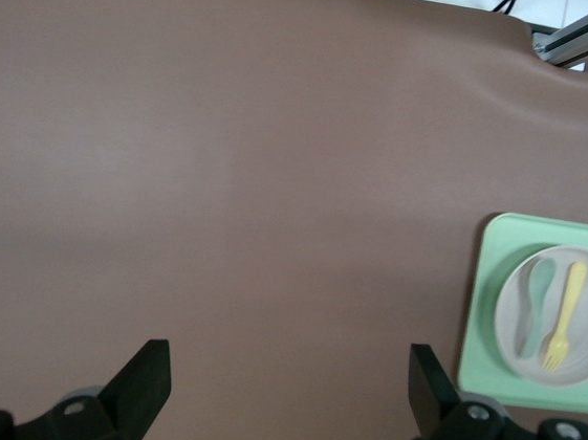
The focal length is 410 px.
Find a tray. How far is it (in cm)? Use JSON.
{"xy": [514, 237], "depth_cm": 55.7}
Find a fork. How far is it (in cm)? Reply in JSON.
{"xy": [558, 345], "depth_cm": 56.1}
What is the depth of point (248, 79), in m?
0.515
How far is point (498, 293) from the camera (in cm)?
55.8
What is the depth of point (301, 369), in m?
0.542
